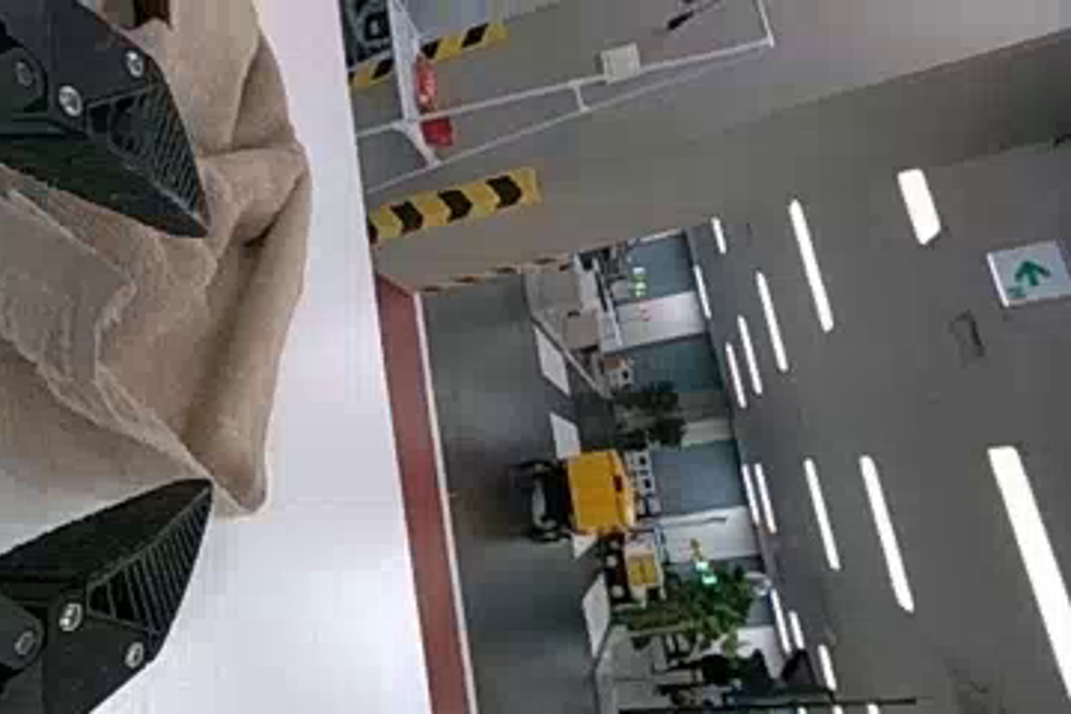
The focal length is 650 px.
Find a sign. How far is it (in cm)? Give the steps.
Position in the image: (1030, 272)
Edge pixels: (1024, 245), (1035, 300)
Apparent size = sqrt((1035 - 1024)^2 + (300 - 245)^2) = 56 px
Actual size ≈ 22.3 cm
Depth = focal length * actual size / apparent size = 650 * 22.3 / 56 = 258.8 cm
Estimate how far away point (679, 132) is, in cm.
210.9
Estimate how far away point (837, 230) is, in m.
5.141
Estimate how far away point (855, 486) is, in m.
6.090
